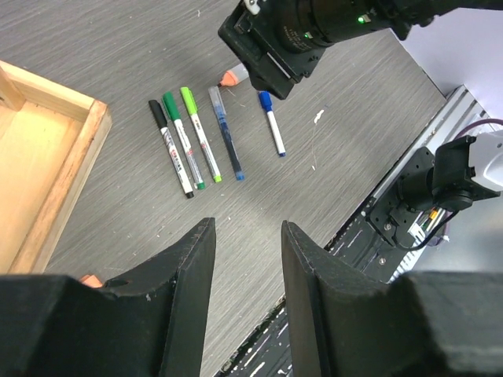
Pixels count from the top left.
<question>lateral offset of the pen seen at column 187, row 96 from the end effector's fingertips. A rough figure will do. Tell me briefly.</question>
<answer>Maybe 88 mm left.</answer>
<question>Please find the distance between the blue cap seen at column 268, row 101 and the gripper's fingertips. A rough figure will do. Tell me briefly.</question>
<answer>Roughly 355 mm.</answer>
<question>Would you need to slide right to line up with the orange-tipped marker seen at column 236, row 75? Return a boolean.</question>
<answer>false</answer>
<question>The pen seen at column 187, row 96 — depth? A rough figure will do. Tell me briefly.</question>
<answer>Depth: 427 mm.</answer>
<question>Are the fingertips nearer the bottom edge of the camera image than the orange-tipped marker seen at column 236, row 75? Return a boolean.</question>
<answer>True.</answer>
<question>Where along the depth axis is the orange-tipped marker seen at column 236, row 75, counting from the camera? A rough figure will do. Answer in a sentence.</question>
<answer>It's roughly 457 mm from the lens.</answer>
